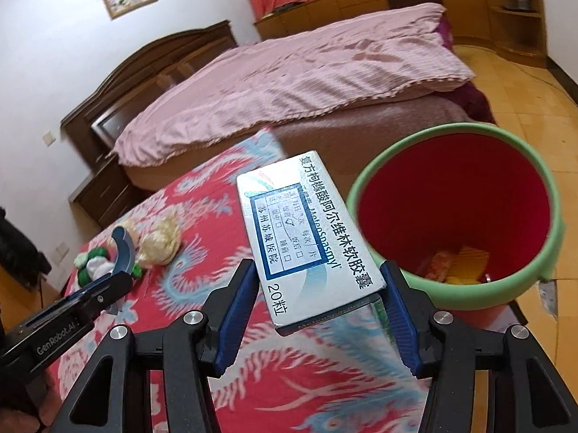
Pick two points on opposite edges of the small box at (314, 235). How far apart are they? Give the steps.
Physical span ≈ 4.7 cm
Opposite edges: (254, 258), (352, 221)
Span in pixels = √((352 - 254)² + (258 - 221)²) = 105 px
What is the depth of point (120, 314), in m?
0.26
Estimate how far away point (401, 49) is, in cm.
67.4
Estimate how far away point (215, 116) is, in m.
0.96
